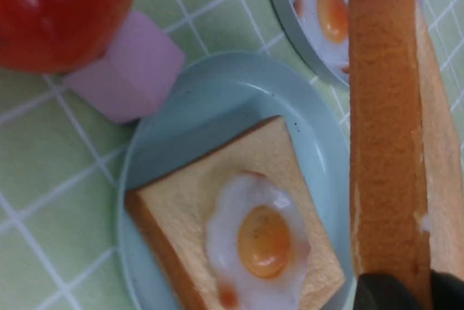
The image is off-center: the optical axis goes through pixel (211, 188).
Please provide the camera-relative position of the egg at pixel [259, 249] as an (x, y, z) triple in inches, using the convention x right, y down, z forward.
(0.9, 1.2, 9.6)
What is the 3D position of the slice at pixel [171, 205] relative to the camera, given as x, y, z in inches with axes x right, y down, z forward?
(-0.7, 0.3, 8.9)
